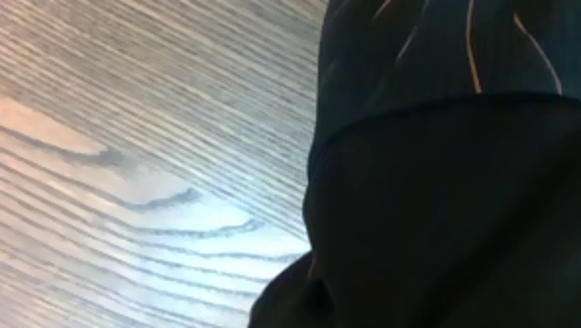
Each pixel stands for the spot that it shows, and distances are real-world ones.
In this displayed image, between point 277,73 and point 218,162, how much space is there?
0.05 m

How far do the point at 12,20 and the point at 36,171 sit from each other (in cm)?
6.6

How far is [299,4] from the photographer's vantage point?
0.822ft

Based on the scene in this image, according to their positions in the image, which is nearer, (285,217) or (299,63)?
(299,63)

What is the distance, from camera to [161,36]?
26.8 cm

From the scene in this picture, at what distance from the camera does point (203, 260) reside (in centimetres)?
30.1

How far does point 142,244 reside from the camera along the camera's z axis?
1.000ft

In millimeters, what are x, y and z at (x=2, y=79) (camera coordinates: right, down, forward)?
(-119, -36, 291)

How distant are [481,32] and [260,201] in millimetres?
133

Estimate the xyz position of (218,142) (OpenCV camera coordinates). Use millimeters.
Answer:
(-29, -9, 278)

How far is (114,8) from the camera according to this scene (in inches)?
10.56

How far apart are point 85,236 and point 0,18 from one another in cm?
10.0

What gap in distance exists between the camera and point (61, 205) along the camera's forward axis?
1.006 feet

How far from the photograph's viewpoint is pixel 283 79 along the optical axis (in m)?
0.26

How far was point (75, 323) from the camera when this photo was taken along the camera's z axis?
0.33 m
